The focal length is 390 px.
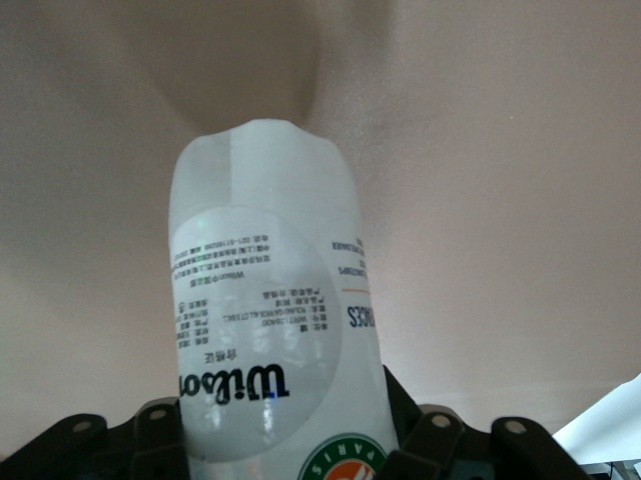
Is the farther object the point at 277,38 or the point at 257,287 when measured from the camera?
the point at 277,38

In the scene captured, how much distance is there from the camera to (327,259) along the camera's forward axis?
0.117 metres

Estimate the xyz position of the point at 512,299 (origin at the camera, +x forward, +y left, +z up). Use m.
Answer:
(0.337, -0.165, -0.048)

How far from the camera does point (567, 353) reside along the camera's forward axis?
441 millimetres

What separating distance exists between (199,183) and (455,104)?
13.3 cm

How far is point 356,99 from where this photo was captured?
0.185 m

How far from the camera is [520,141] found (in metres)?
0.209

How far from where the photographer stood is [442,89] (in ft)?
0.603

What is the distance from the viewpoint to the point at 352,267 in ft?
0.407

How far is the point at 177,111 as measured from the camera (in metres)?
0.183

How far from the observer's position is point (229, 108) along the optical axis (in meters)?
0.183

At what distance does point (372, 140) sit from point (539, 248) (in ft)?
0.548

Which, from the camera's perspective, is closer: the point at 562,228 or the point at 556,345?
the point at 562,228

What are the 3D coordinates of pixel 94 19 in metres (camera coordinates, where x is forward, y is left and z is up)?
(0.150, 0.090, 0.088)

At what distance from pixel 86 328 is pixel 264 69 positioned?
274 mm

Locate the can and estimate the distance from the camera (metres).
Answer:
(265,341), 0.105 metres

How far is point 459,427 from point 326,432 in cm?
3.9

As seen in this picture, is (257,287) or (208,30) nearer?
(257,287)
